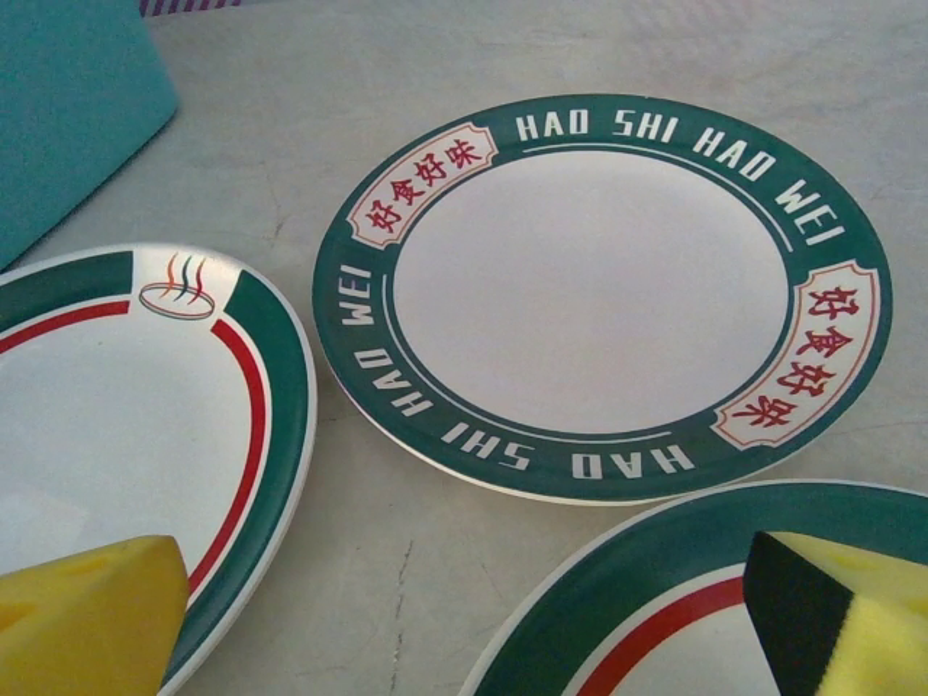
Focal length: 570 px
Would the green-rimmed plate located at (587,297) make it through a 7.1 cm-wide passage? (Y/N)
N.

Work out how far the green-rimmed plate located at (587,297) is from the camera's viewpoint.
19.3 cm.

